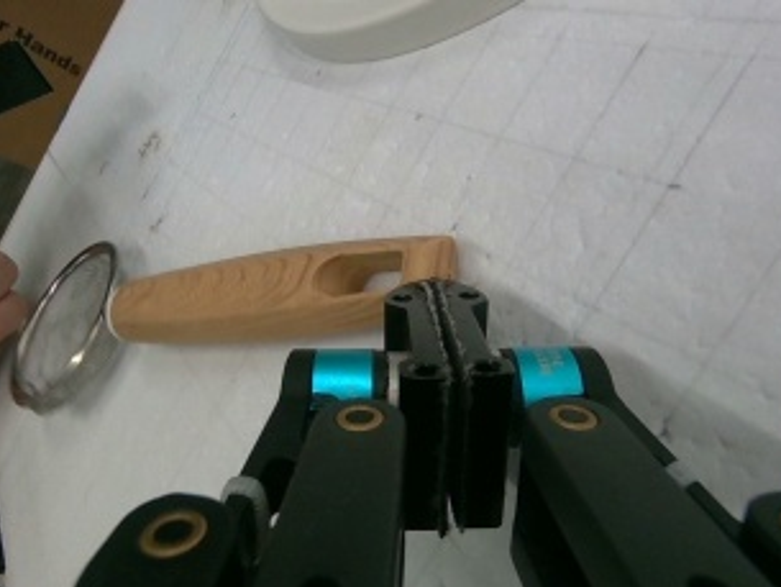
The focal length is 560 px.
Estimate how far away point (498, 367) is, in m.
0.07
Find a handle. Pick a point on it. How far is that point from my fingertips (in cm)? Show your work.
Where the fingertips would meet: pixel (417, 339), depth: about 11.2 cm
Handle: pixel (288, 293), depth: about 11.9 cm
Ahead = object depth - fingertip depth = 11.9 - 11.2 = 0.7 cm
Right of the fingertips: about -2.7 cm
Down from the fingertips: about -0.9 cm
Total distance = sqrt(ahead^2 + right^2 + down^2) = sqrt(0.7^2 + (-2.7)^2 + (-0.9)^2) = 2.9 cm
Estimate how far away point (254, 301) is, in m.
0.13
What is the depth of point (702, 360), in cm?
8.1
